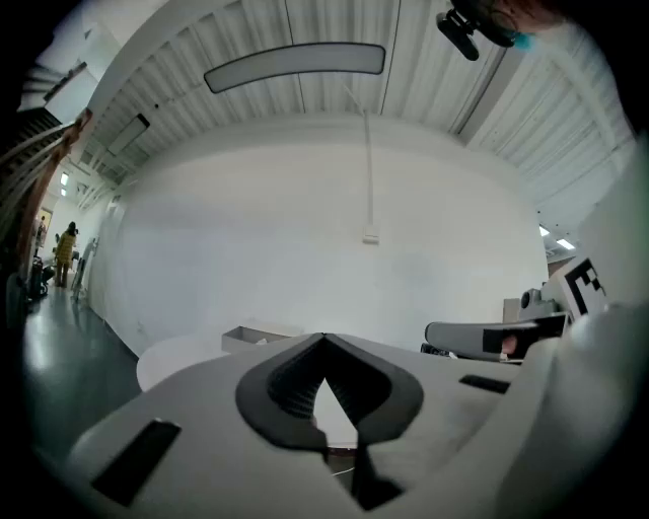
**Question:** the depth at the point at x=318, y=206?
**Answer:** 87.9 cm.

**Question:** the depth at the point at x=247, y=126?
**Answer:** 114.6 cm.

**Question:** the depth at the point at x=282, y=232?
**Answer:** 85.2 cm.

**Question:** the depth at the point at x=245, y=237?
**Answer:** 85.8 cm.

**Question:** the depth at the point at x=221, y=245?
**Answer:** 85.6 cm.

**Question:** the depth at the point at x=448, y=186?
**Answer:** 88.6 cm.

